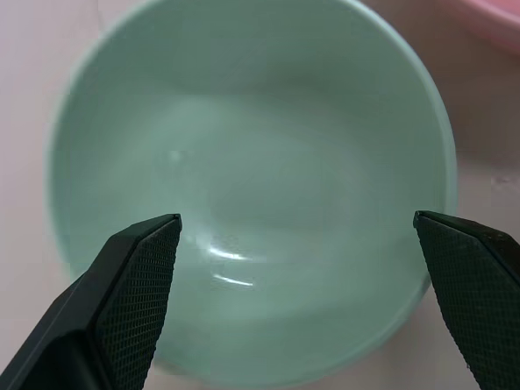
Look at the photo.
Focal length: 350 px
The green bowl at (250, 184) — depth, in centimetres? I'd estimate 16.0 cm.
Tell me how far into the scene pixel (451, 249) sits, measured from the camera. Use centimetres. Somewhere near 8.2 cm.
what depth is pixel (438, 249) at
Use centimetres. It's roughly 8.9 cm from the lens.
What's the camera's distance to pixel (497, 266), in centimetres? It's about 6.6 cm away.
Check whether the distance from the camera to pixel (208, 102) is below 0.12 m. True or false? false
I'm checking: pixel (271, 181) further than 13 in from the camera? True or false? false
